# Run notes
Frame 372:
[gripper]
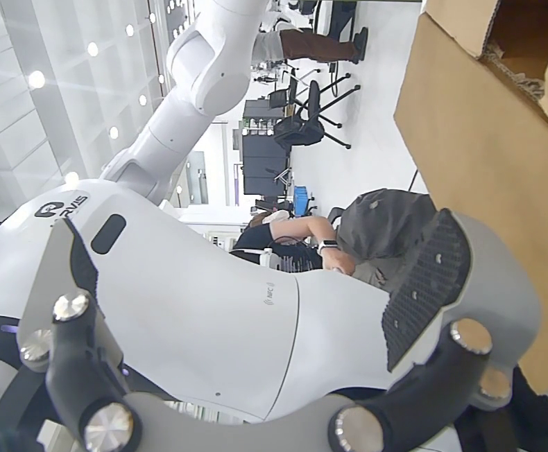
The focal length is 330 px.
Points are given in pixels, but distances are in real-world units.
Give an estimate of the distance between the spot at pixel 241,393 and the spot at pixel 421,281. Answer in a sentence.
The distance separating the spot at pixel 241,393 and the spot at pixel 421,281 is roughly 38.3 cm.
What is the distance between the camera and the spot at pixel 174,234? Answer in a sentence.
From the viewpoint of this photo, the spot at pixel 174,234 is 46.7 cm away.
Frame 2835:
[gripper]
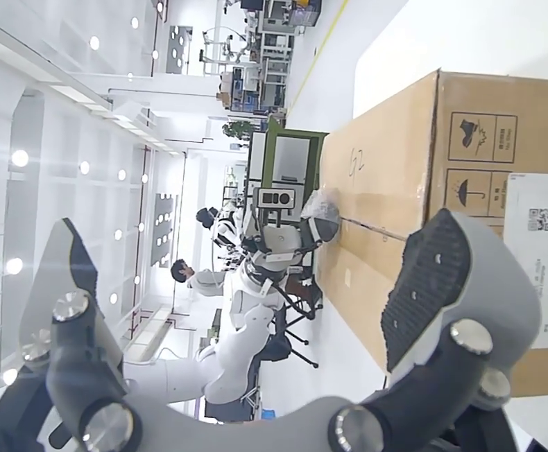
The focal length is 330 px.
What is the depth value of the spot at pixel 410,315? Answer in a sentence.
The spot at pixel 410,315 appears at a camera distance of 8.3 cm.
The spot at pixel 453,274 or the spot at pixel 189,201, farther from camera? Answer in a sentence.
In this photo, of the spot at pixel 453,274 and the spot at pixel 189,201, the more distant one is the spot at pixel 189,201.
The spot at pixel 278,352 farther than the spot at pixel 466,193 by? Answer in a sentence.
The depth offset of the spot at pixel 278,352 relative to the spot at pixel 466,193 is 308.0 cm.
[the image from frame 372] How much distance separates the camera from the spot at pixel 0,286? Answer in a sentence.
The distance between the lens and the spot at pixel 0,286 is 32.7 cm.
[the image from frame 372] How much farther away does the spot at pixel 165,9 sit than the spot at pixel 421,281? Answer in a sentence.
The camera's distance to the spot at pixel 165,9 is greater than its distance to the spot at pixel 421,281 by 563.6 cm.
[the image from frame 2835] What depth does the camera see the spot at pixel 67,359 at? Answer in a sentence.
The camera is separated from the spot at pixel 67,359 by 7.0 cm.
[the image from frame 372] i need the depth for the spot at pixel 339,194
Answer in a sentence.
The estimated depth of the spot at pixel 339,194 from the camera is 353.5 cm.
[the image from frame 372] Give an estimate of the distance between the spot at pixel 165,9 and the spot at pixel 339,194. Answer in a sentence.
The distance separating the spot at pixel 165,9 and the spot at pixel 339,194 is roughly 509.7 cm.
